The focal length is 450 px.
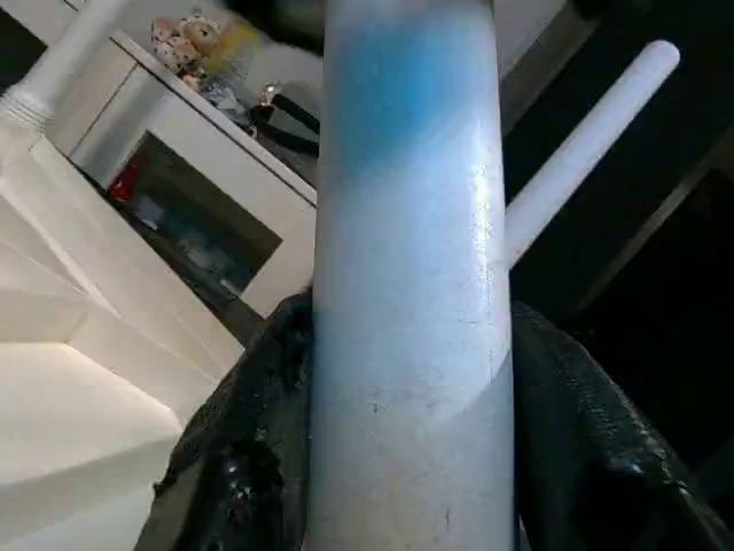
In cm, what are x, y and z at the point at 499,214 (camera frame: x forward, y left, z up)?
(9.4, -2.8, 1.4)

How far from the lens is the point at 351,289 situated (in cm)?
8.6

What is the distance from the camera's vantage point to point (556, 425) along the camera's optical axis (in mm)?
74

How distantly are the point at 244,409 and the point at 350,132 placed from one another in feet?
0.192

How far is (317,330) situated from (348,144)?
3.9 centimetres

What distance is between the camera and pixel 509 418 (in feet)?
0.278

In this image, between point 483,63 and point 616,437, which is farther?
point 483,63

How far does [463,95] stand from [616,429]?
0.068 metres

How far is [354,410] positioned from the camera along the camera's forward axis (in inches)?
3.17

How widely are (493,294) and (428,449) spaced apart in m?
0.032

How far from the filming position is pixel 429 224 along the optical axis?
86 millimetres

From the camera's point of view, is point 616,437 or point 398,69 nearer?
point 616,437

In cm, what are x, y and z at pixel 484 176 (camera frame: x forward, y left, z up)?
(9.2, -2.4, 2.2)

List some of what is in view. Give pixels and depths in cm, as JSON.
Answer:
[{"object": "leg", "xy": [408, 287], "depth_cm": 8.3}]

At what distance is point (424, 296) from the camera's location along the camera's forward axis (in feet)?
0.271

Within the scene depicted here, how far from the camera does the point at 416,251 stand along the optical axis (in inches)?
3.33

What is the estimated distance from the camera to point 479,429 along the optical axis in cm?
8.0

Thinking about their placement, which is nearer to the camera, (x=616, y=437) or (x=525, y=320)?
(x=616, y=437)
